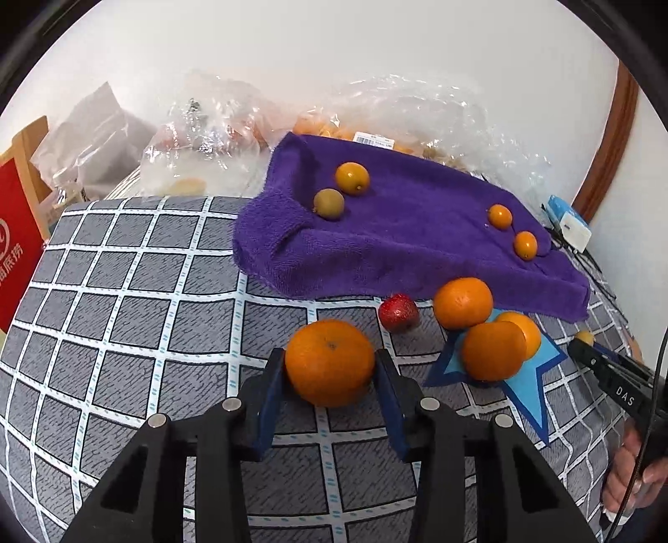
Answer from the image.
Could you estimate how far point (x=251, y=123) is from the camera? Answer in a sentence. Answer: The depth is 24.2 cm.
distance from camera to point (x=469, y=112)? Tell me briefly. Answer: Estimated at 33.0 cm.
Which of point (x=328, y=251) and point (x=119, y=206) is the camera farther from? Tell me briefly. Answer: point (x=119, y=206)
